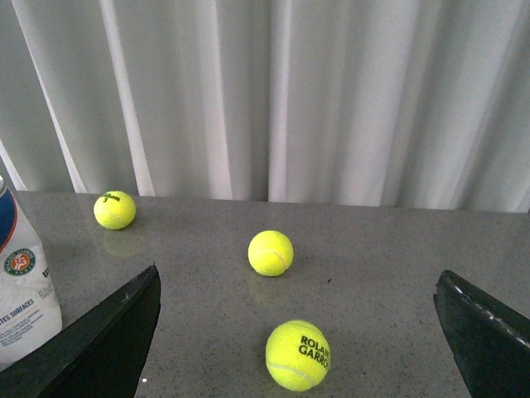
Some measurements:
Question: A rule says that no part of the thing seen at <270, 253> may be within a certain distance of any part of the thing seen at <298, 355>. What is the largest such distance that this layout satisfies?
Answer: About 123 millimetres.

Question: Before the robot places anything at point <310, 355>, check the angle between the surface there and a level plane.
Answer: About 39 deg.

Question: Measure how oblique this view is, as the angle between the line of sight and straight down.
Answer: About 61 deg.

